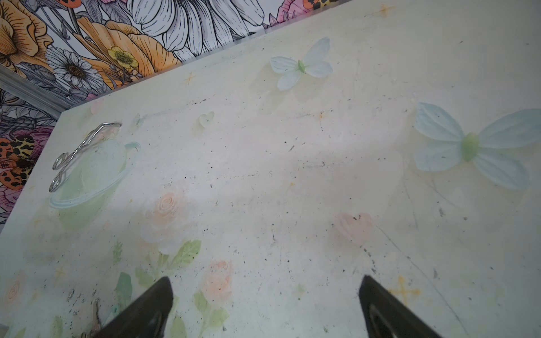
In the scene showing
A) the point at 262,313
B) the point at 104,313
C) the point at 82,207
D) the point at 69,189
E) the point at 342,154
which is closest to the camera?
the point at 262,313

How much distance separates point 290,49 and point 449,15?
220mm

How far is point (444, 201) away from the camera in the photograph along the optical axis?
0.187 m

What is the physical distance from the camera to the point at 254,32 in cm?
42.5

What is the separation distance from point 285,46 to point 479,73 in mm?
272

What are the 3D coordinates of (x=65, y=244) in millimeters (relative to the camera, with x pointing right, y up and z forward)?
(-392, -119, 371)

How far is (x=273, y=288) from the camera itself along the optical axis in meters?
0.213

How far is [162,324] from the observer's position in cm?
8.4

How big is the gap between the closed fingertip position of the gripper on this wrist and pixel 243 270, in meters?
0.151

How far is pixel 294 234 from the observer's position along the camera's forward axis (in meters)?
0.225

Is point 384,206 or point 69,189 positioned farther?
point 69,189

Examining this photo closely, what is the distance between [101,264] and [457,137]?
1.725 ft

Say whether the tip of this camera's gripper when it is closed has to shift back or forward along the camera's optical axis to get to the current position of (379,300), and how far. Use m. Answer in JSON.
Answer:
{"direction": "back", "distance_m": 0.018}

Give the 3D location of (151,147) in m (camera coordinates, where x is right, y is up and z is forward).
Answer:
(-0.229, 0.060, 0.381)

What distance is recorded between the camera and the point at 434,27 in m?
0.257

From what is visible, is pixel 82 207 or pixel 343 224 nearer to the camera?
pixel 343 224

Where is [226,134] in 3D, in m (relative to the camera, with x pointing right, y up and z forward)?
(-0.065, 0.070, 0.322)

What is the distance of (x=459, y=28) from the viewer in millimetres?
244

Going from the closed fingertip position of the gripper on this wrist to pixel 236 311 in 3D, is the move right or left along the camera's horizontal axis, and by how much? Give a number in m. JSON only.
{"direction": "left", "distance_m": 0.032}

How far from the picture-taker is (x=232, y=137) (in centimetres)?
31.6

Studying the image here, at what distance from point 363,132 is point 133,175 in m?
0.408

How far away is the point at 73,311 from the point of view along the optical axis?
30.5 cm

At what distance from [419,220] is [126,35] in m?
0.641

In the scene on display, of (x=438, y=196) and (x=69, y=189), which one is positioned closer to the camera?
(x=438, y=196)

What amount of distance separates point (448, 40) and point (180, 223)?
434 millimetres

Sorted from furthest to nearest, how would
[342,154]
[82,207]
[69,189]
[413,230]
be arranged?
1. [69,189]
2. [82,207]
3. [342,154]
4. [413,230]

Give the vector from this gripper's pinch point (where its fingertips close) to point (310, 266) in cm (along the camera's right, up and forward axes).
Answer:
(5.1, -3.9, 11.4)
